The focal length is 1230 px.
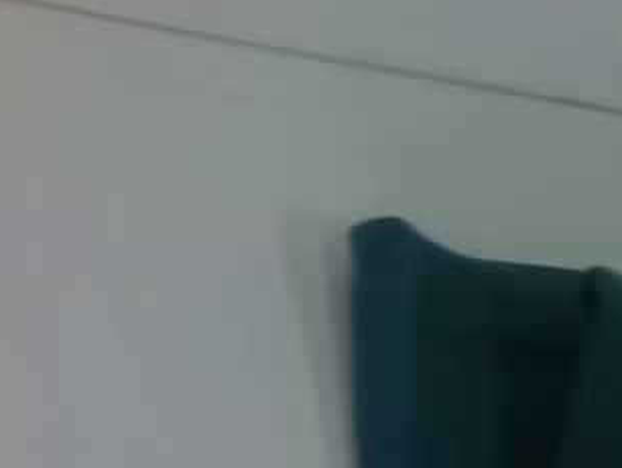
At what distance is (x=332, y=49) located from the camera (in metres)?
0.312

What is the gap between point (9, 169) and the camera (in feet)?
0.856

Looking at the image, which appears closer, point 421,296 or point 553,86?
point 421,296

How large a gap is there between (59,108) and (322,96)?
0.064m

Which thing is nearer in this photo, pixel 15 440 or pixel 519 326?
pixel 15 440

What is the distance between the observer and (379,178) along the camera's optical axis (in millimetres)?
293

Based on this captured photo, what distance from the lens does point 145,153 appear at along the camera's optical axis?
0.275m

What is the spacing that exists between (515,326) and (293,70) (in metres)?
0.084

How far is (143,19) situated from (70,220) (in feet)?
0.207

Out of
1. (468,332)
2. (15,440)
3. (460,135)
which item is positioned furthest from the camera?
(460,135)

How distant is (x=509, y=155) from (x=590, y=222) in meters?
0.026

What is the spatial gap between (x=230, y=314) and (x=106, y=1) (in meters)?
0.088

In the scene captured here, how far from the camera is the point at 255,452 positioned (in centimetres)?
24.1

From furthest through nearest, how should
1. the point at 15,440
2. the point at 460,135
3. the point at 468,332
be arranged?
the point at 460,135
the point at 468,332
the point at 15,440

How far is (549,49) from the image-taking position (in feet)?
1.106

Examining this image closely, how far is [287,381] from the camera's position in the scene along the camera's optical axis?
253mm

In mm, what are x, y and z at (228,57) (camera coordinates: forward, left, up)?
(300, 20, 42)

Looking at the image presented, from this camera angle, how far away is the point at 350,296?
0.270 meters

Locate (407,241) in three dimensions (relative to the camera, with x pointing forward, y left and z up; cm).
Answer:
(28.1, -2.2, -0.2)

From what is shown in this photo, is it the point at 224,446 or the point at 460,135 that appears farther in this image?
the point at 460,135

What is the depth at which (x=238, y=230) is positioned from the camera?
0.271m

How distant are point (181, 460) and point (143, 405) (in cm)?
1.3

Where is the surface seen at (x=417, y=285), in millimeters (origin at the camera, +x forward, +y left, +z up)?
(274, -24, -12)
